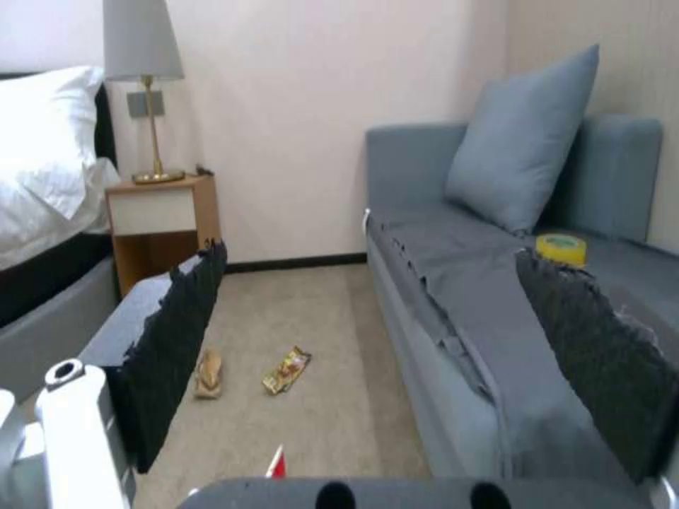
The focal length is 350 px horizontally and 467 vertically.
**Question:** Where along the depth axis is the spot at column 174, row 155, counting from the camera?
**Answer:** 6.0 ft

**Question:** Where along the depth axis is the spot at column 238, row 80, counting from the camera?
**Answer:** 5.8 ft

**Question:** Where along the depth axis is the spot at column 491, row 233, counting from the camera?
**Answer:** 3.9 ft

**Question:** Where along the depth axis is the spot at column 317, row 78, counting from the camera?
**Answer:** 5.9 ft

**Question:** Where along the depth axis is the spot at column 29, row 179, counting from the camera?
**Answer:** 3.8 ft

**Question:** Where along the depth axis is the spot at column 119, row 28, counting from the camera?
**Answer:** 4.6 ft

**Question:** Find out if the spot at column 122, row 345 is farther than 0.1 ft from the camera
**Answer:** yes

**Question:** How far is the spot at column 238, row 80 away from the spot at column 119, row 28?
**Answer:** 1.7 ft

